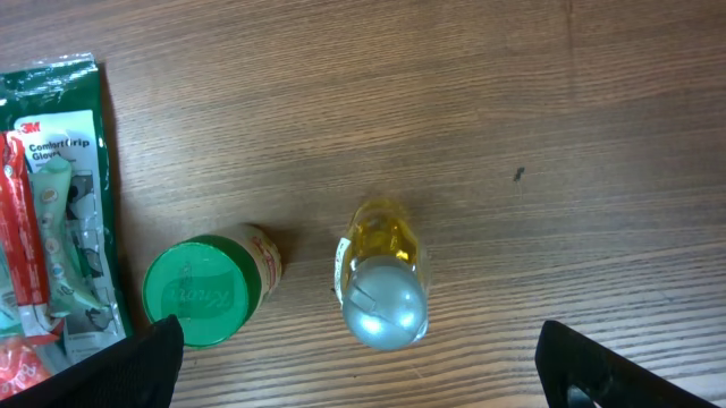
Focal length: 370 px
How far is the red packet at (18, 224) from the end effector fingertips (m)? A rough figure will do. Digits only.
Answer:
0.29
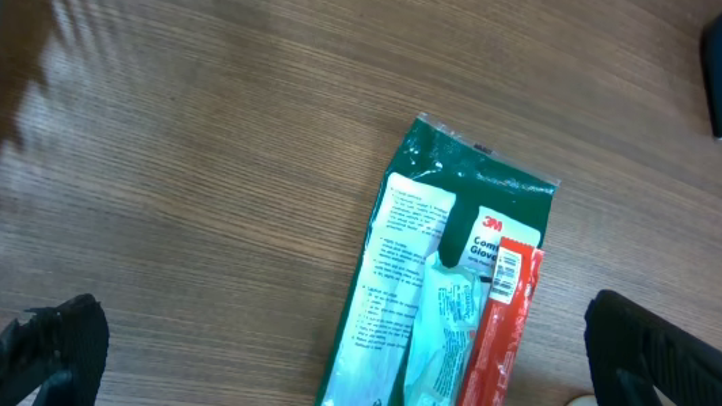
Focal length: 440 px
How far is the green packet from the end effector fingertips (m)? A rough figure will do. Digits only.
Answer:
0.23
